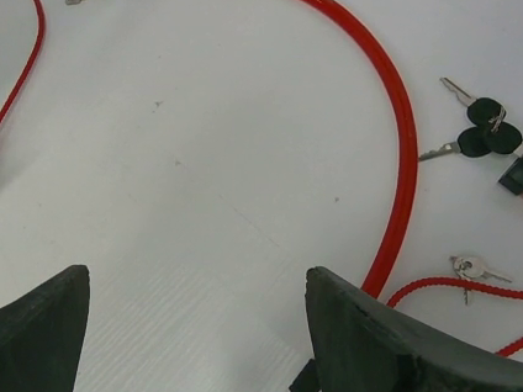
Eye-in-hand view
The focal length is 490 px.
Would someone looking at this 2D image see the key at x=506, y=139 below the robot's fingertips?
no
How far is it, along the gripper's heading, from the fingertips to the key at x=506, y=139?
173 mm
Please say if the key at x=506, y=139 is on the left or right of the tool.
right
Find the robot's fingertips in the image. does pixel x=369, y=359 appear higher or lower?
lower
